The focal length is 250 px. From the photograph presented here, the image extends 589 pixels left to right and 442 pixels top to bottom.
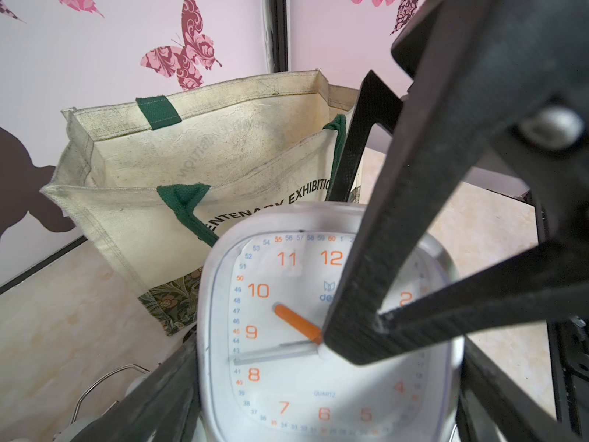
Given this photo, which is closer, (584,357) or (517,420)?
(517,420)

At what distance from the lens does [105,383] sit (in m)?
0.321

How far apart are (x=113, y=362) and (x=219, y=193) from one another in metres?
0.273

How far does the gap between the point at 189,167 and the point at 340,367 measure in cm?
33.8

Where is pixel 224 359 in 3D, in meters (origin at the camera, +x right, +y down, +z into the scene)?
(-0.024, 0.045, 0.090)

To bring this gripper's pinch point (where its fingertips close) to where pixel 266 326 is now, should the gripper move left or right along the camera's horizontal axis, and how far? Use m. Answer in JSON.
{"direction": "left", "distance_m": 0.020}

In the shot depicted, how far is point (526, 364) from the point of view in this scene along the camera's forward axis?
30.8 cm

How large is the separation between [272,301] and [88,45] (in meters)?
0.530

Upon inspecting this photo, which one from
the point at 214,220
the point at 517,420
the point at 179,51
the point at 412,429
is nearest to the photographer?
the point at 517,420

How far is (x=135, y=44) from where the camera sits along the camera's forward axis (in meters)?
0.459

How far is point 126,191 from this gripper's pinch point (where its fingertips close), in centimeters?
18.6

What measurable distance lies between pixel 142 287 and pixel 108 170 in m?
0.127

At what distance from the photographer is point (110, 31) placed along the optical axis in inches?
16.71

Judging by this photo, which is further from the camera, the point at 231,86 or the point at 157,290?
the point at 231,86

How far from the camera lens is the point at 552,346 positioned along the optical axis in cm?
32.0

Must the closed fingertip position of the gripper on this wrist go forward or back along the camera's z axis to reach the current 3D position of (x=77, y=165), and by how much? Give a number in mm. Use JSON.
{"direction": "forward", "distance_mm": 128}

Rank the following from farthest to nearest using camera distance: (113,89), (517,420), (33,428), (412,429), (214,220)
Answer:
(113,89) → (33,428) → (214,220) → (412,429) → (517,420)

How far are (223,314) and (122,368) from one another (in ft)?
1.083

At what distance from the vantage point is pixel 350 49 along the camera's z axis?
0.621 m

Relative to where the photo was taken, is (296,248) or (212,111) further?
(212,111)

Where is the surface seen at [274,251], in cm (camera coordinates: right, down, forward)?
(-0.6, 1.0, 8.7)

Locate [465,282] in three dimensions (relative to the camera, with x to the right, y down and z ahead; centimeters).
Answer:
(4.5, 1.5, 6.1)

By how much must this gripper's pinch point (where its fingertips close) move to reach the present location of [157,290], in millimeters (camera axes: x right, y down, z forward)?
(-165, 27, 206)

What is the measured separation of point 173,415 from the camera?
0.085 metres

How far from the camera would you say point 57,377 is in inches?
12.89

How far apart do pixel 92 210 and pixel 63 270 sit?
0.309m

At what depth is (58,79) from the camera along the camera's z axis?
402mm
